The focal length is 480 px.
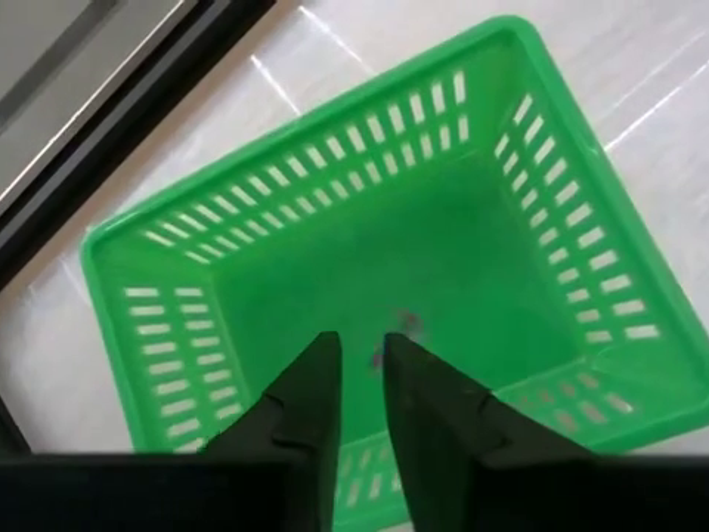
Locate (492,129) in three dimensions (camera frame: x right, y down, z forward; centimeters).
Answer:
(4.7, -4.7, 16.7)

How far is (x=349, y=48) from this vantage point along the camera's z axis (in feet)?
0.669

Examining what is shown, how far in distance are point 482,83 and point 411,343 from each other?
8.7cm

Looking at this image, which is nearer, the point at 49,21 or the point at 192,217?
the point at 192,217

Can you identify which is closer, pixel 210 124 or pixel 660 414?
pixel 660 414

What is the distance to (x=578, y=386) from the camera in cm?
15.3

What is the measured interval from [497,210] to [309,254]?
0.074 meters

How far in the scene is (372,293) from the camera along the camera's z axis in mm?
188

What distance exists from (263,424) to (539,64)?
116 mm

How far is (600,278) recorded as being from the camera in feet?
0.452

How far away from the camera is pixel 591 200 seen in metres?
0.129

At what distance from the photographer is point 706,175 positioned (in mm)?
171

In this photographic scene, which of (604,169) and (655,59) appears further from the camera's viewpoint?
(655,59)

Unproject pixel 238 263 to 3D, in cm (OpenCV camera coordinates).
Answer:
(-4.8, -0.1, 19.4)

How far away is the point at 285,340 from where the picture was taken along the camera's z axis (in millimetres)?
192

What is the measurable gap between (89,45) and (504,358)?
151.9 cm

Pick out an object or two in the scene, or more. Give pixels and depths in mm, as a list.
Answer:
- green basket (551, 222): 154 mm

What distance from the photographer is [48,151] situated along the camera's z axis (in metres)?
0.212
